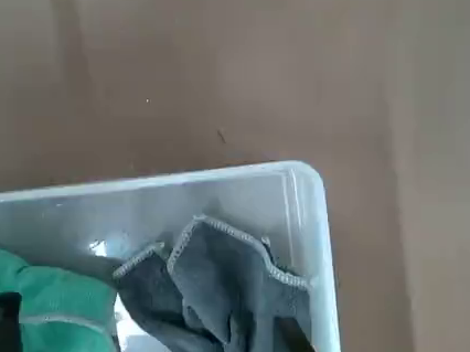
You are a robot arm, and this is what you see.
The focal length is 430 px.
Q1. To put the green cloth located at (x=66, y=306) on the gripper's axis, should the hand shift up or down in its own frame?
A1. Shift down.

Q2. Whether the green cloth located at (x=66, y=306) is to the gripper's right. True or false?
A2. False

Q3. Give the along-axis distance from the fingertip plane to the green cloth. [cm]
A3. Estimated 13 cm.

